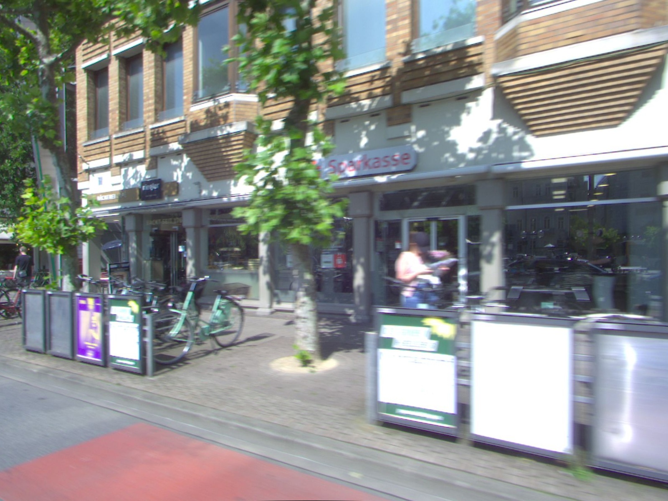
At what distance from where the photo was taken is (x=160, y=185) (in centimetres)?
1145

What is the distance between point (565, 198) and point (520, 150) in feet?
21.4

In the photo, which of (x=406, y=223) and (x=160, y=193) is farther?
(x=160, y=193)

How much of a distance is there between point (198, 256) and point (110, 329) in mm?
5820

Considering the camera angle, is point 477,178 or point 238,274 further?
point 238,274

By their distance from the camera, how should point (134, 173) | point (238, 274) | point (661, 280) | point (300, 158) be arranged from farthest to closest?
point (134, 173), point (238, 274), point (661, 280), point (300, 158)

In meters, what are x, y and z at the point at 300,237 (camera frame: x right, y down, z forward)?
(-0.40, -0.14, 4.90)

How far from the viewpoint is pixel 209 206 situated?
34.8 feet

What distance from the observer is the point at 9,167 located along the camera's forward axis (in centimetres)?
1612

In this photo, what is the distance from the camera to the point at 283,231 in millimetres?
4996

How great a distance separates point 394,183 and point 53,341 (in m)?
6.28

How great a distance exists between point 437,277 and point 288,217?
1.95 metres

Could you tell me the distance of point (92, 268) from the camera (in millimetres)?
13230

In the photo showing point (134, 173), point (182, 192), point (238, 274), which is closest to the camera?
point (238, 274)

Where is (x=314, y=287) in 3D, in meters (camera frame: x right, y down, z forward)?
(-0.26, 0.48, 5.49)

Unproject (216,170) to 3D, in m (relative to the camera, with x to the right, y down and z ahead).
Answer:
(-2.97, -1.96, 10.24)

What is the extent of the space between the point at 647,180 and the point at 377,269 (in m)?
5.04

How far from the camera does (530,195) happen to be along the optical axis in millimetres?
12155

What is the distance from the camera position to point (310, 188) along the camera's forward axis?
5076 millimetres

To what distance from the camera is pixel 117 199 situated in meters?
12.3

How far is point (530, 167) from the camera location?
673cm

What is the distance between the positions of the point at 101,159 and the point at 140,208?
282 centimetres

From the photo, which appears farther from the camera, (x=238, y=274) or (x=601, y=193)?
(x=601, y=193)
